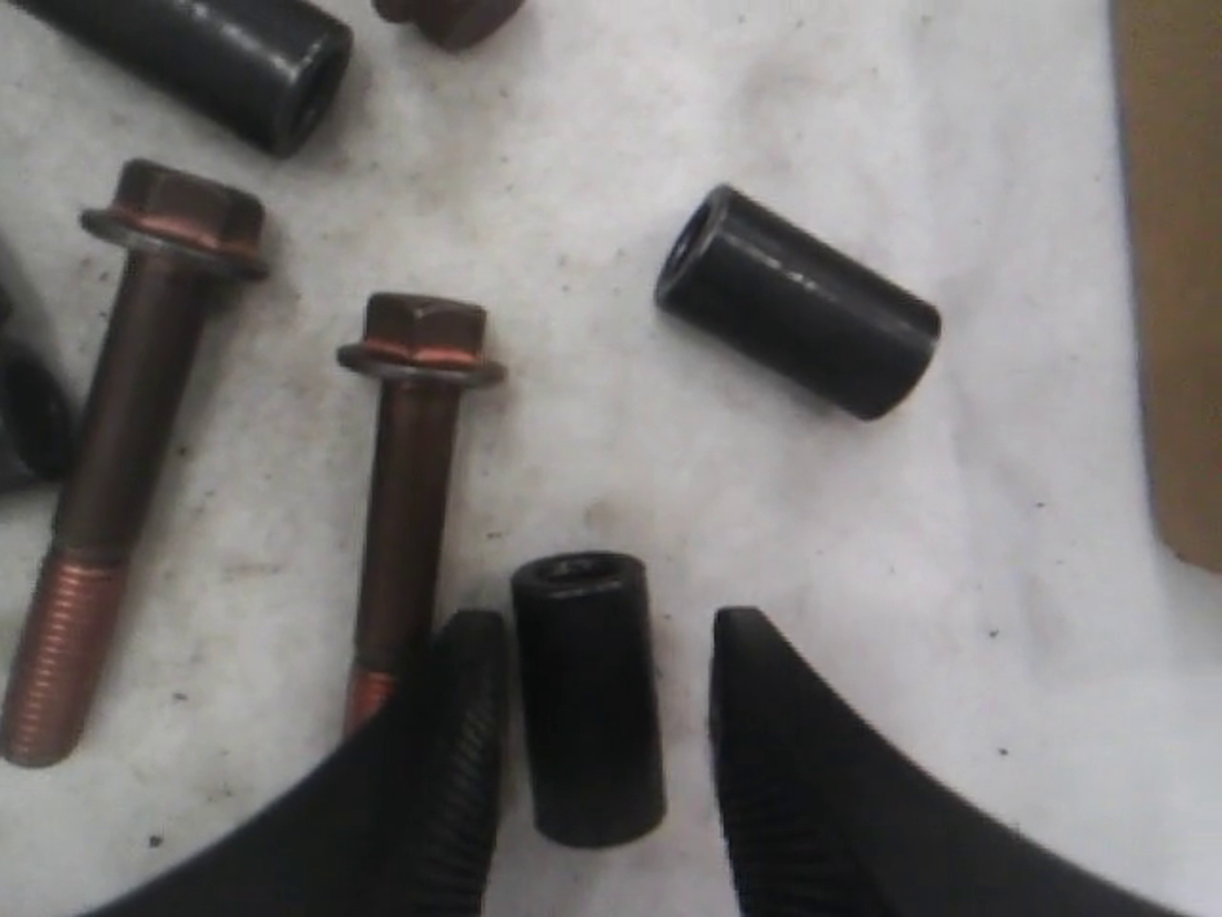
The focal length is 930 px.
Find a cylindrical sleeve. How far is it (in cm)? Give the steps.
Position in the image: (587, 698)
Edges: (576, 552), (602, 847)
Size in pixels = √((602 - 576)² + (847 - 552)²) = 296 px
True size ≈ 3.6 cm
Distance from the camera = focal length · true size / size in pixels = 930 · 3.6 / 296 = 11.3 cm
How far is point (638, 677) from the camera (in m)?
0.115
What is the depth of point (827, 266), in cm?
11.6
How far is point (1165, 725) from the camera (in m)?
0.150
